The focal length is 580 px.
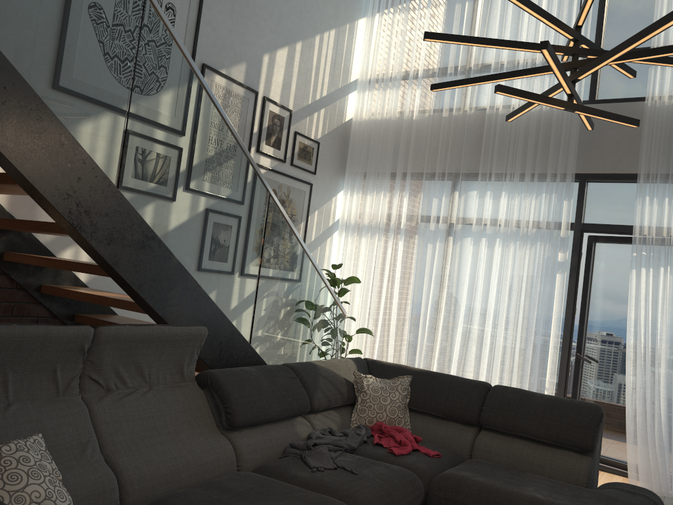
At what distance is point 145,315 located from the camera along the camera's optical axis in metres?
4.23

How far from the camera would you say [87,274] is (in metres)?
3.80

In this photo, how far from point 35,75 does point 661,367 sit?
4.50 meters

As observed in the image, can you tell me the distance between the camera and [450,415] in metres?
3.60

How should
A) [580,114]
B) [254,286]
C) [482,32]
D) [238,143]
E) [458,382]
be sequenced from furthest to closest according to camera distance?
[482,32] > [458,382] > [254,286] > [238,143] > [580,114]

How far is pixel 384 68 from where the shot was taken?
6122 millimetres

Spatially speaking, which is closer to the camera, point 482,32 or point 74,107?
point 74,107

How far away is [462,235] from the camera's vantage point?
5538mm

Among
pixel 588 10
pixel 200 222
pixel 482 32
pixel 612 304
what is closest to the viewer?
pixel 588 10

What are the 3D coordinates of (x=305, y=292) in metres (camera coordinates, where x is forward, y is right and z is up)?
(3.88, -0.21, -0.27)

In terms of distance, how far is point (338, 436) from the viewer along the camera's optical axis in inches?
129

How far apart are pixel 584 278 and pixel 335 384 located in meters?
2.85

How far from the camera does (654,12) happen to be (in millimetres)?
4814

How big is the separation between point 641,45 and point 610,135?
2.79 ft

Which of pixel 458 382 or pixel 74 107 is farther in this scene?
pixel 458 382

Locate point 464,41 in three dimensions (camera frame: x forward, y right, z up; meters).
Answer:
(2.08, 0.46, 0.75)

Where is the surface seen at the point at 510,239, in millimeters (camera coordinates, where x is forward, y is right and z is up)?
(5202, 1552, 120)

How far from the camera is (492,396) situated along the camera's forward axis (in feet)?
11.7

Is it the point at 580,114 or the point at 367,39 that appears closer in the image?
the point at 580,114

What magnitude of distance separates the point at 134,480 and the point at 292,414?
1.06m

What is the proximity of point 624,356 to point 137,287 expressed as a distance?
4.16 m

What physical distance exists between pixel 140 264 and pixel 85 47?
3.14ft

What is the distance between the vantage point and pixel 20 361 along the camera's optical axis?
2131 mm
